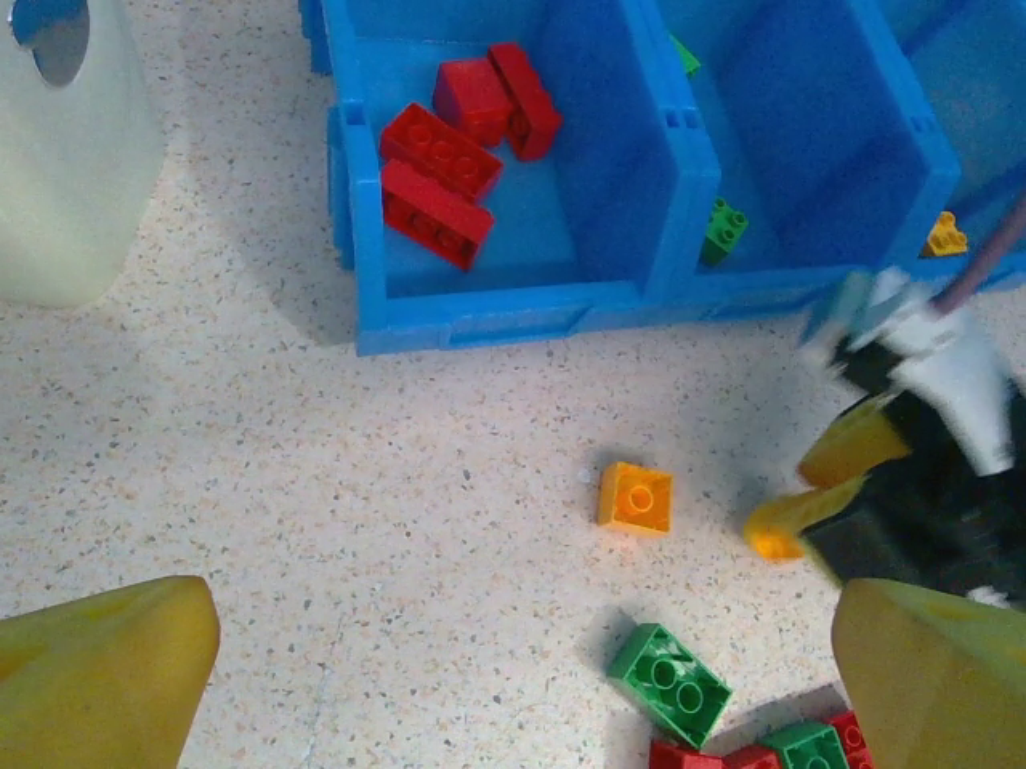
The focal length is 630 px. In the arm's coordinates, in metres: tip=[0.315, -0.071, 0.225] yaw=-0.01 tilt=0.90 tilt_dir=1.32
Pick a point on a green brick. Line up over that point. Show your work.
Green brick: at (653, 668)
Spot straight below the gripper: (390, 629)
Gap right in the picture ~ 0.119 m
Gap up in the picture ~ -0.016 m
Picture right, in the arm's axes = (cos(yaw), sin(yaw)) = (cos(-0.01), sin(-0.01)) = (1.000, -0.010)
Picture up, in the arm's axes = (-sin(yaw), cos(yaw)) = (0.010, 1.000)
Move = gap right * picture right + gap up * picture up = 0.119 * (1.000, -0.010) + (-0.016) * (0.010, 1.000) = (0.119, -0.017) m
Goal = tip + move = (0.315, -0.071) + (0.119, -0.017) = (0.434, -0.088) m
Distance to move = sqrt(0.119**2 + (-0.017)**2) = 0.120 m
Lined up to begin with (within 0.02 m)? 0.120 >= 0.02, so no
